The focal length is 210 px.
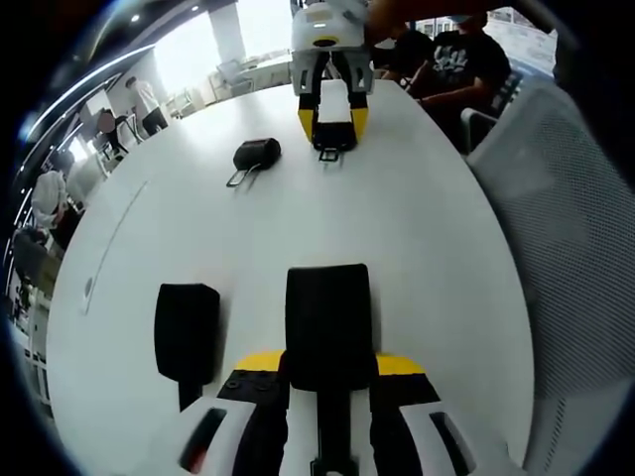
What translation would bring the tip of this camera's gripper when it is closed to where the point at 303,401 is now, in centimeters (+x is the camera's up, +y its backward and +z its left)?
(-4.2, 0.1, 2.0)

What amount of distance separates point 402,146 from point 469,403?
29.5 cm

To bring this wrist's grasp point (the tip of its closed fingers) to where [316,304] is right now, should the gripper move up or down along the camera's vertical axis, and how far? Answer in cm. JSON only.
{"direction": "up", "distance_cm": 3.1}

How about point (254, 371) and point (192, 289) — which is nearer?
point (254, 371)

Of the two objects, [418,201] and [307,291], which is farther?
[418,201]

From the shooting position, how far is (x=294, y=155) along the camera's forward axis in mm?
250

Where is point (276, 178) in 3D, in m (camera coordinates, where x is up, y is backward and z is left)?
(0.086, -0.229, 0.059)

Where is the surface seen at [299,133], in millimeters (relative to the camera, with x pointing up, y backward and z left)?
(182, -284, 43)

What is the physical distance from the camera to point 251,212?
204mm

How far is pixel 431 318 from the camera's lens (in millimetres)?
135

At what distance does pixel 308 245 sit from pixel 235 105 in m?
0.568

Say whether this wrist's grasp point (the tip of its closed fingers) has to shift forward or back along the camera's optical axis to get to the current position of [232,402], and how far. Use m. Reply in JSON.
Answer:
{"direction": "back", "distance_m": 0.059}

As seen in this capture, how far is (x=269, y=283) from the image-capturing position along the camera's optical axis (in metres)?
0.162

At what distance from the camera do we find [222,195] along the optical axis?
0.737 feet

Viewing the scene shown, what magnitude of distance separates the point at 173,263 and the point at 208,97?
458.1cm

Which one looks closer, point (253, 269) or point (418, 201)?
point (253, 269)

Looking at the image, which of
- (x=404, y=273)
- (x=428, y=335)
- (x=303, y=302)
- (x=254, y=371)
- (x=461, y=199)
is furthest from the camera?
(x=461, y=199)

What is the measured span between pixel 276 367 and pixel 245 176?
219 millimetres

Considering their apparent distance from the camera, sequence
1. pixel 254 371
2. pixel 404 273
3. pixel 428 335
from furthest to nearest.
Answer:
1. pixel 404 273
2. pixel 428 335
3. pixel 254 371

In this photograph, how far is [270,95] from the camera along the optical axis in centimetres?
45.6

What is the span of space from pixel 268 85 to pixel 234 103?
1.769m

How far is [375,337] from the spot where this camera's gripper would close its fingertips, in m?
0.035

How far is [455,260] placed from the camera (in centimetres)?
15.7

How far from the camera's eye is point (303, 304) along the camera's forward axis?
0.355 feet

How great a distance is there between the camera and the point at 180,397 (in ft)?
0.339

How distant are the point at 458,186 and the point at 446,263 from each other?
11.0 centimetres

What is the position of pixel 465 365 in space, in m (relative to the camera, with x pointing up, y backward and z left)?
(-0.083, -0.113, -0.102)
